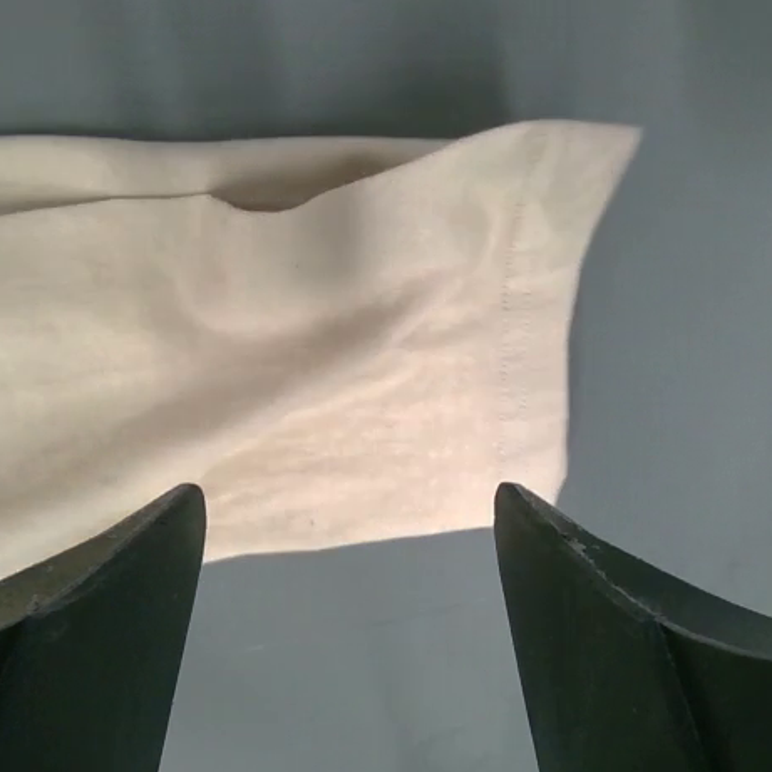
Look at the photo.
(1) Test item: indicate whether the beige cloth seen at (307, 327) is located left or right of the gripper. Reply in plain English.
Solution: The beige cloth? left.
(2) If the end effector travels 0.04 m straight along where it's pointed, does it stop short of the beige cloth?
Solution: yes
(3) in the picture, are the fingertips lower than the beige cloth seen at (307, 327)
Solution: Yes.
